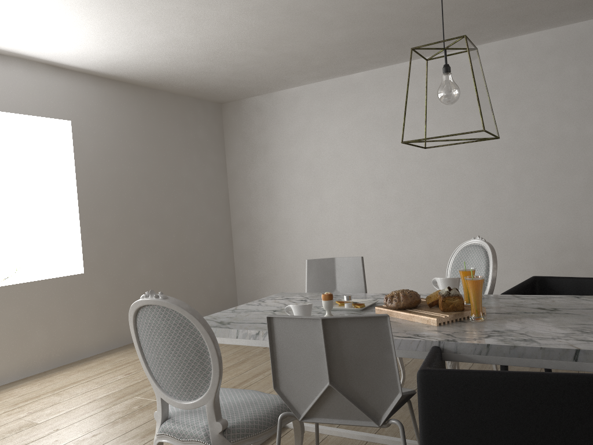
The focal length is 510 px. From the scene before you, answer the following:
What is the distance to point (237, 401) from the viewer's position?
1808mm

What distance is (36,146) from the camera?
14.4 ft

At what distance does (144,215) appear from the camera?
191 inches

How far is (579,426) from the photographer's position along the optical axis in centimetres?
121

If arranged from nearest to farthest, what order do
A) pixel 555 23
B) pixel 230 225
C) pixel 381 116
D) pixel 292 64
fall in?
1. pixel 555 23
2. pixel 292 64
3. pixel 381 116
4. pixel 230 225

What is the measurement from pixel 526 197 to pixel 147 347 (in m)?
3.66

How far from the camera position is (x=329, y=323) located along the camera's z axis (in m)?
1.43

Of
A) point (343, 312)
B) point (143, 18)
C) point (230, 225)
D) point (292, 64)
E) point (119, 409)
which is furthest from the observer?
point (230, 225)

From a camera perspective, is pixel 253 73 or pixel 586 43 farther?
pixel 253 73

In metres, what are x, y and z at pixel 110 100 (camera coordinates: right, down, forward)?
(-1.66, -1.09, 4.58)

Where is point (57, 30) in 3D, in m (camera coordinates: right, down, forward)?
(-1.59, -1.27, 3.41)

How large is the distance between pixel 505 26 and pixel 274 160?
2.60m

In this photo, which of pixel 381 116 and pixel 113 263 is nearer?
pixel 113 263

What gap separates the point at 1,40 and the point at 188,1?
1.41 meters

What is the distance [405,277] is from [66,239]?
307 centimetres

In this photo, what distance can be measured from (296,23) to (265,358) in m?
2.41

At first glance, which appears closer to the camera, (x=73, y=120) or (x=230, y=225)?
(x=73, y=120)

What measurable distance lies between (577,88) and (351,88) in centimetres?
199

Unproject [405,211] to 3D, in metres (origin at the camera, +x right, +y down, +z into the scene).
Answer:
(1.04, -0.11, 4.89)

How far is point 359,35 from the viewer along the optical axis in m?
3.97

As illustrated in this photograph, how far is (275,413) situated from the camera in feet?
5.71

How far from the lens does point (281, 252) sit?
18.5 feet

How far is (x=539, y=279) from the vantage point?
2.77m
